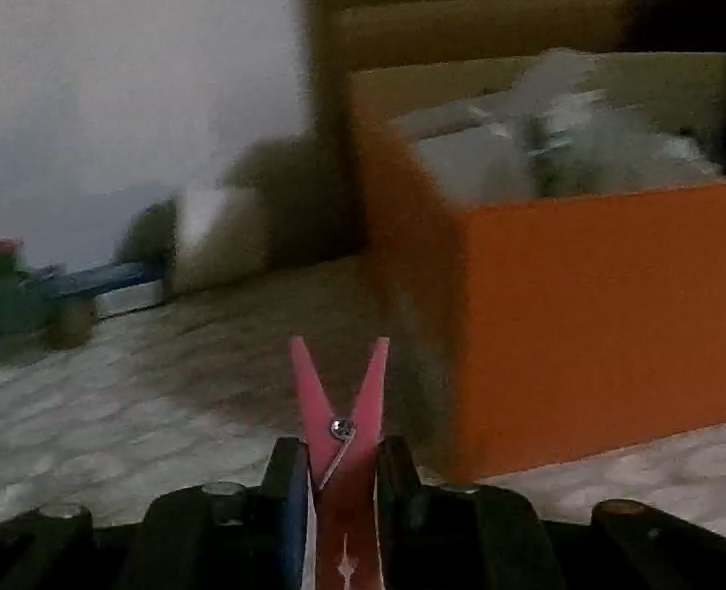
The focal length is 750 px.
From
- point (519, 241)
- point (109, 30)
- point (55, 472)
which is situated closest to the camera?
point (519, 241)

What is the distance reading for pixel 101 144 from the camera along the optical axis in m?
0.357

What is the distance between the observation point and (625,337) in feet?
0.718

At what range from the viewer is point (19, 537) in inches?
3.34

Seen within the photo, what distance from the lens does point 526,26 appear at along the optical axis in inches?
15.33

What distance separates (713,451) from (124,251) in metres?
0.298

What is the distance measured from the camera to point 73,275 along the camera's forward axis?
1.174 ft

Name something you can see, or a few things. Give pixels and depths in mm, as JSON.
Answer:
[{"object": "patterned cloth", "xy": [141, 419], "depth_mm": 272}, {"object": "pink clothespin", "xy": [343, 469], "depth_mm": 131}, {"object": "open orange box", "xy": [701, 299], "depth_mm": 217}]

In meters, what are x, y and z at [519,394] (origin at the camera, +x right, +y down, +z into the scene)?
(0.048, 0.030, 0.224)

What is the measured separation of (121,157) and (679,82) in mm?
300

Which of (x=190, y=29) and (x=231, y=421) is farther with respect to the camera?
(x=190, y=29)

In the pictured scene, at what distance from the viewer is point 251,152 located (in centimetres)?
38.4

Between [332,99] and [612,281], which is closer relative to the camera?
[612,281]

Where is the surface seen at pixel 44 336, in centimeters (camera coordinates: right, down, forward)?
(-14.8, 1.9, 32.6)

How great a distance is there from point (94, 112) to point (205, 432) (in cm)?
18.2

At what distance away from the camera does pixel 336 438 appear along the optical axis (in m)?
0.136

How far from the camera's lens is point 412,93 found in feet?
1.140

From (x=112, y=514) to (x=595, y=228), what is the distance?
172 millimetres
